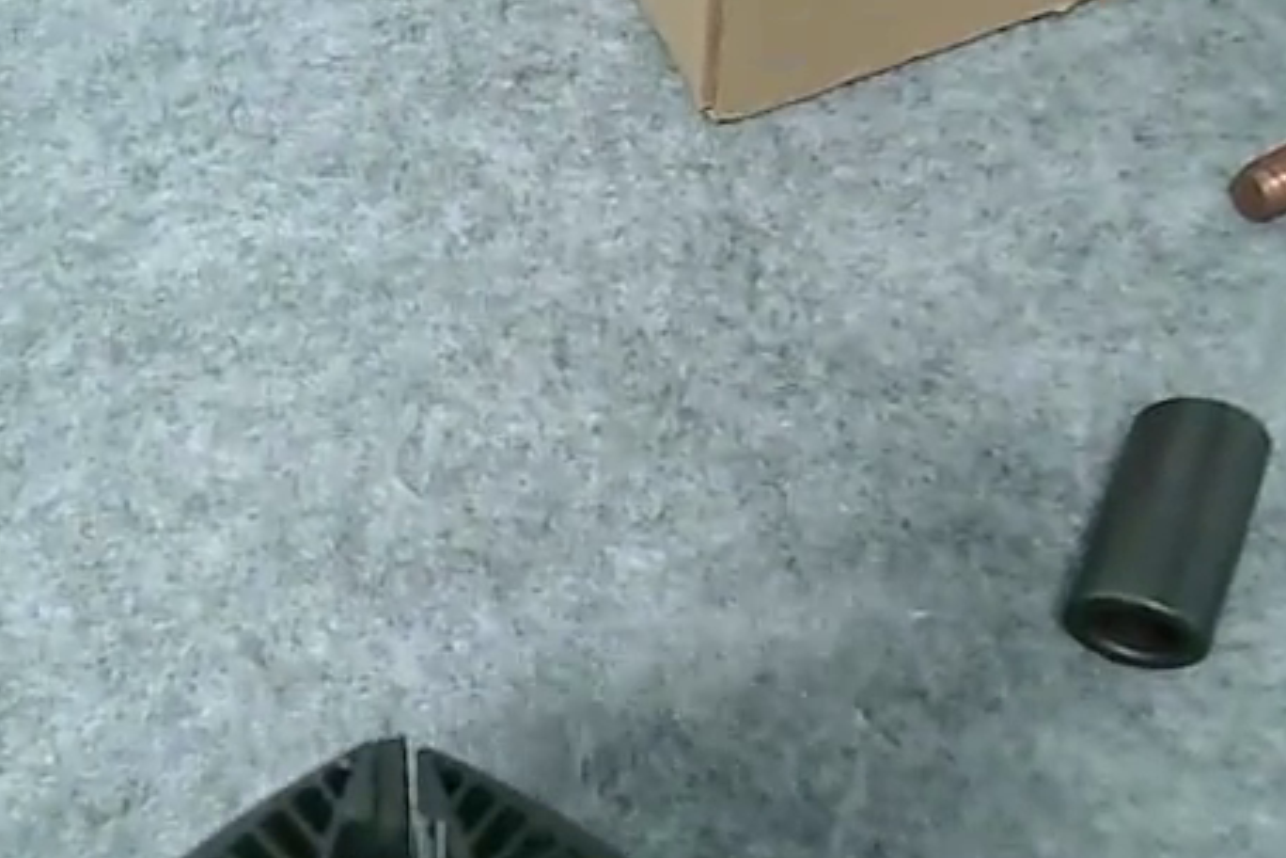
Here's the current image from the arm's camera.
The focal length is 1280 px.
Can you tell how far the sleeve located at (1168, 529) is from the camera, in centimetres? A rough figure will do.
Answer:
15 cm or so.
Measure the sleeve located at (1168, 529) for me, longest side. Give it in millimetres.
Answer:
That's around 35 mm.
